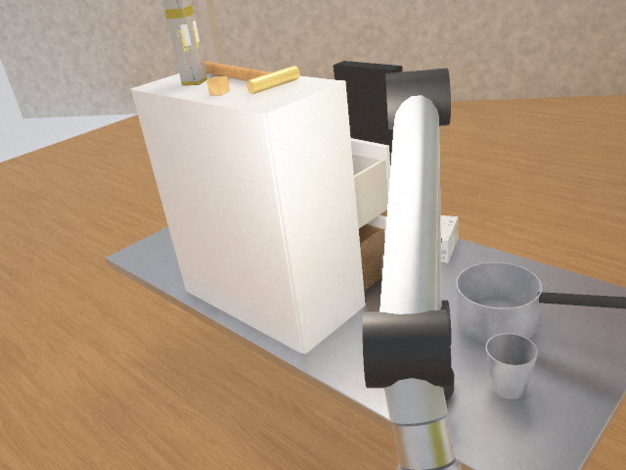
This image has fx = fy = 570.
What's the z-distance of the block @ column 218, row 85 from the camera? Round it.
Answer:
108 centimetres, roughly.
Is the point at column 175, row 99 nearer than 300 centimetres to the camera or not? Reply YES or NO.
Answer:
YES
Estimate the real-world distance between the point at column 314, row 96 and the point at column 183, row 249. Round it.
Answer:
Estimated: 55 centimetres.
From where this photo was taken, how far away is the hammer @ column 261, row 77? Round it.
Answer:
107 centimetres from the camera.
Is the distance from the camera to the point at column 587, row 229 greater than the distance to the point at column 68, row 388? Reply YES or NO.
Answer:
YES
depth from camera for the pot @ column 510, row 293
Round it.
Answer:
128 centimetres from the camera.
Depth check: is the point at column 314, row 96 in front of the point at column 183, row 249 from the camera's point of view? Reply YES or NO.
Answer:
YES
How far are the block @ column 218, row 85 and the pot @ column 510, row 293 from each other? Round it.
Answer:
Somewhere around 77 centimetres.
